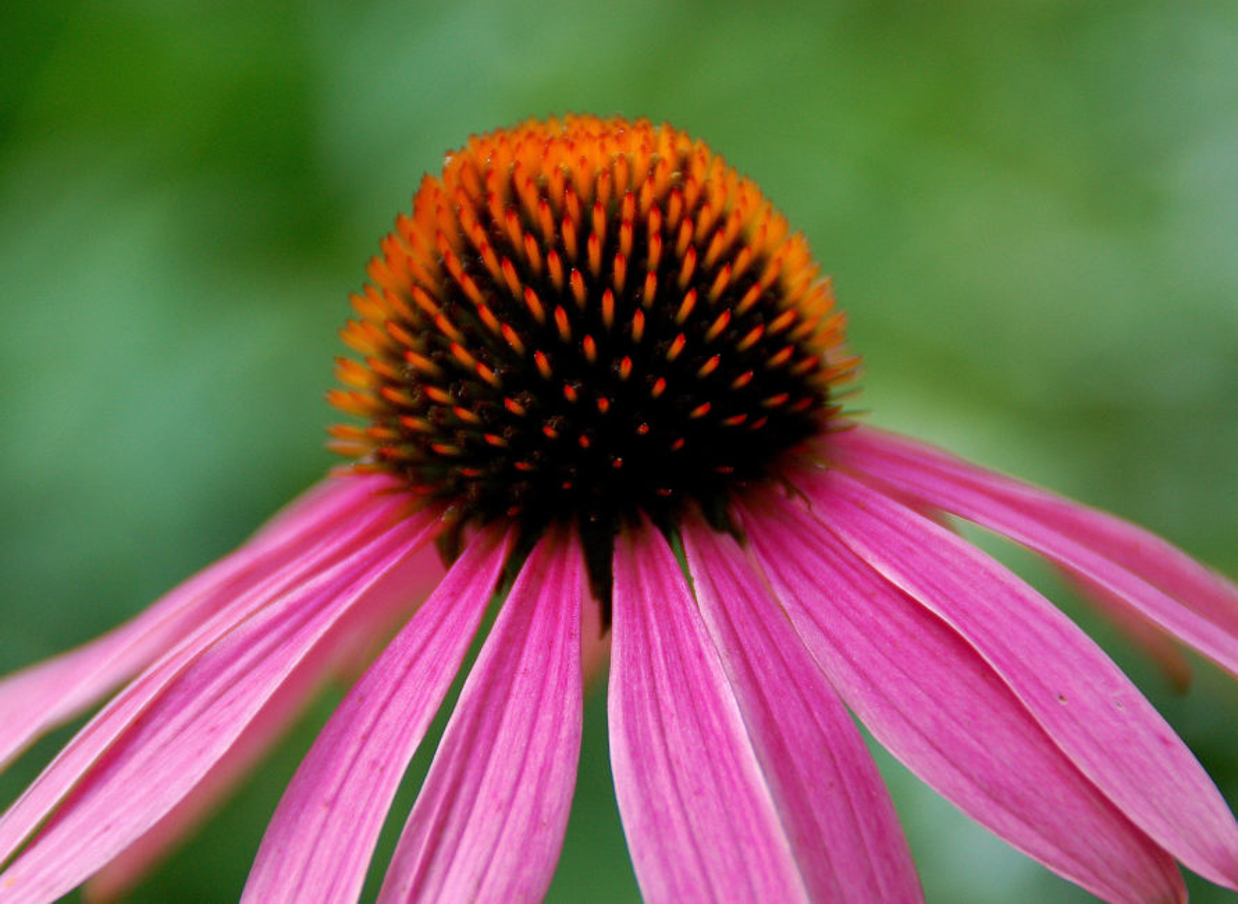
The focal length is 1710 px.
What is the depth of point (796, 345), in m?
0.126
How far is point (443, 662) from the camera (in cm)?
10.4
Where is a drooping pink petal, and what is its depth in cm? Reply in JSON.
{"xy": [685, 747], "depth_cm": 9.3}
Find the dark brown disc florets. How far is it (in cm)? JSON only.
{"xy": [587, 330], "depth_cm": 11.9}
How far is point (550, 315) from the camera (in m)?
0.120
